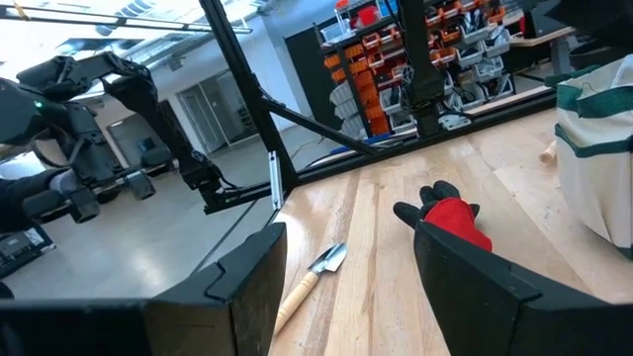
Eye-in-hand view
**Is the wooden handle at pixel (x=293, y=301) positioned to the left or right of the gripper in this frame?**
Left

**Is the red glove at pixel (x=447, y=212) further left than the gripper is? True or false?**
False

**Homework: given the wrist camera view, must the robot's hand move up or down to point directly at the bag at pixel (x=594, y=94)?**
Up

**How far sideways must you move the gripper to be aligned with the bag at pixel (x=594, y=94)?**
21.4 cm to the right

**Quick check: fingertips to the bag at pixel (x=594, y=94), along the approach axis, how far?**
16.9 cm

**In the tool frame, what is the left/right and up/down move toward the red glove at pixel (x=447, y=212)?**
12.2 cm to the right, then 9.1 cm down

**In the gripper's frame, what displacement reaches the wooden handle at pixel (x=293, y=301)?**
4.1 cm to the left, then 21.6 cm down, then 21.2 cm forward

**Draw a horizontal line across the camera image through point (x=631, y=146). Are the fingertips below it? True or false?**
True

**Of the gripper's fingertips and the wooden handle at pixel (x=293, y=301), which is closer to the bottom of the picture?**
The wooden handle at pixel (x=293, y=301)

